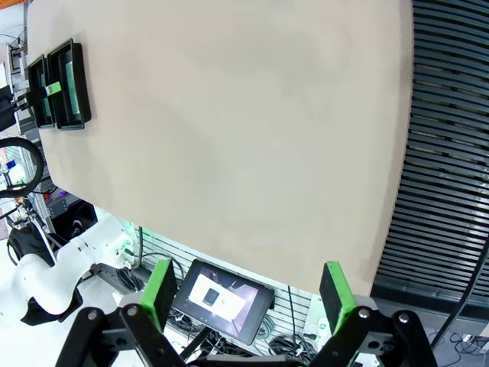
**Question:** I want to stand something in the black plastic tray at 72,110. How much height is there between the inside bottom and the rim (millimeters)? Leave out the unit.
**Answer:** 26

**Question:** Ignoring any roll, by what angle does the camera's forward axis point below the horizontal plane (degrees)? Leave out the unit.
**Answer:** 52

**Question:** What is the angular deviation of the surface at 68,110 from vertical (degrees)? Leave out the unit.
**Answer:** 69

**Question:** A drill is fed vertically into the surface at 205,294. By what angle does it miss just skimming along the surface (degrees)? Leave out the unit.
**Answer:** 33

